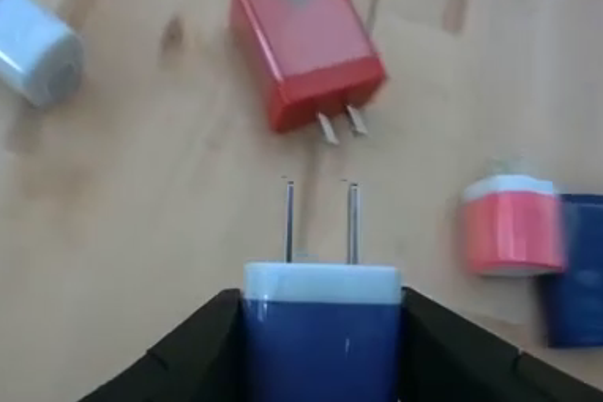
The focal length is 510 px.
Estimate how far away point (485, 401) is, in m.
0.066
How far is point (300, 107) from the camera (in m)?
0.193
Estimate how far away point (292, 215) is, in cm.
20.0
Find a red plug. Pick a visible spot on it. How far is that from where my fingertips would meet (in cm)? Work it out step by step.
Where the fingertips would meet: pixel (320, 307), depth: about 11.0 cm
Red plug: pixel (316, 65), depth: about 18.9 cm
Forward = object depth - fingertip depth = 18.9 - 11.0 = 7.9 cm
Right of the fingertips: about 0.6 cm
Down from the fingertips: about -7.5 cm
Total distance = sqrt(forward^2 + right^2 + down^2) = sqrt(7.9^2 + 0.6^2 + (-7.5)^2) = 10.9 cm
